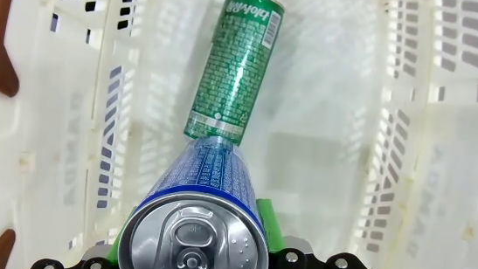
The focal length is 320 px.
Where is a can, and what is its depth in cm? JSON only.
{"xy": [246, 31], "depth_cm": 23.7}
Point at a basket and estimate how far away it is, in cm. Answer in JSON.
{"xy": [363, 142], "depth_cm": 27.8}
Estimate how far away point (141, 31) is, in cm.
28.2
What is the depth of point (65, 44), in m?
0.164
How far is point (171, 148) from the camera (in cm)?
30.3
